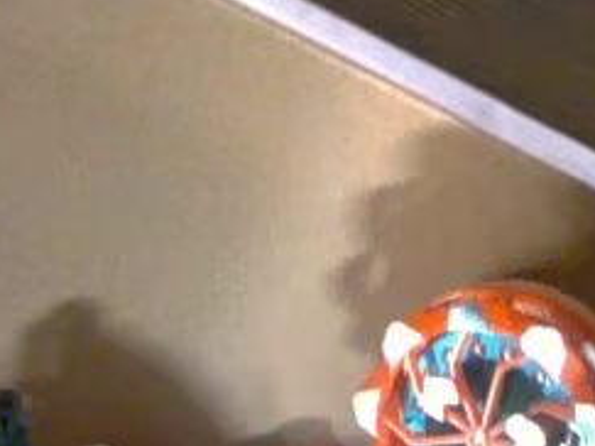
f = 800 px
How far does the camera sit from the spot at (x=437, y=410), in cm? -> 14.7cm.
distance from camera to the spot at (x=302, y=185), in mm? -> 170mm.
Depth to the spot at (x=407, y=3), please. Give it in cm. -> 16.1cm.
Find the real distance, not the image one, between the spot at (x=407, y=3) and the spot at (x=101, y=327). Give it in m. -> 0.095m.
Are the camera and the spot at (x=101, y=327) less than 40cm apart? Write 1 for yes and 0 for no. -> 1
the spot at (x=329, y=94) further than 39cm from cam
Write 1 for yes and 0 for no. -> 0
